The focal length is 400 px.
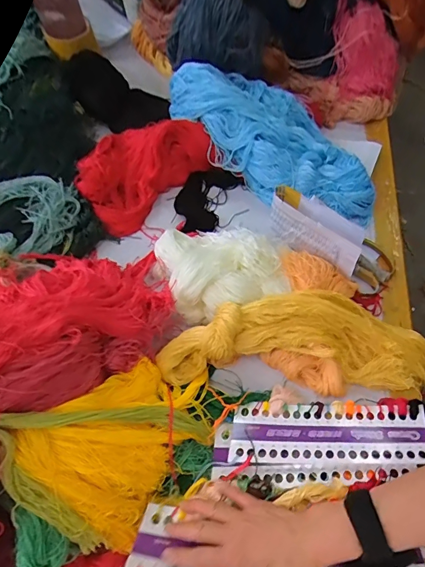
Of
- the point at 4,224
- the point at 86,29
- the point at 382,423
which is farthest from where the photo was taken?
the point at 86,29

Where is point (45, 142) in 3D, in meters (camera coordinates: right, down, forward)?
(-0.245, -0.203, 0.727)

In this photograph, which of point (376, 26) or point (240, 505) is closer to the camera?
point (240, 505)

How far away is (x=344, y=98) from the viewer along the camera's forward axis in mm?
813

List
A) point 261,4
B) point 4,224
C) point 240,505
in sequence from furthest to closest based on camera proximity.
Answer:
point 261,4
point 4,224
point 240,505

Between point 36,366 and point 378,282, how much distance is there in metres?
0.47

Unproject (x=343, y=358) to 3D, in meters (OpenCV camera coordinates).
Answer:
(0.183, 0.108, 0.519)

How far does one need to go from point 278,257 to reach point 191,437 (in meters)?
0.27

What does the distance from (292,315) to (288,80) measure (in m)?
0.54

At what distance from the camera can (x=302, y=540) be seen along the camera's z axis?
318 millimetres

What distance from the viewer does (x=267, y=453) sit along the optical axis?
446 mm

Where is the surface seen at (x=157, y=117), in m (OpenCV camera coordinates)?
(-0.084, -0.277, 0.796)

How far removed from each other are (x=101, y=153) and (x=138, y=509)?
552 millimetres

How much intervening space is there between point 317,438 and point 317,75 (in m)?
0.69

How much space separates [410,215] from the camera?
5.158 feet

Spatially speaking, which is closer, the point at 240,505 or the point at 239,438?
the point at 240,505

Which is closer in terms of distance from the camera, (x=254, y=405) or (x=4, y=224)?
(x=254, y=405)

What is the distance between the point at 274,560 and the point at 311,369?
0.836ft

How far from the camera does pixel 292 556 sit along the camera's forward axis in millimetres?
313

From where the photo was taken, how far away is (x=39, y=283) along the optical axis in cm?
53.1

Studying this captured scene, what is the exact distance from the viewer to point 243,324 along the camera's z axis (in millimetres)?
504

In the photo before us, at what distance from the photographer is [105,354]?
49.2 cm

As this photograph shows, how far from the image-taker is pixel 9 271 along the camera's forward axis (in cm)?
57.3
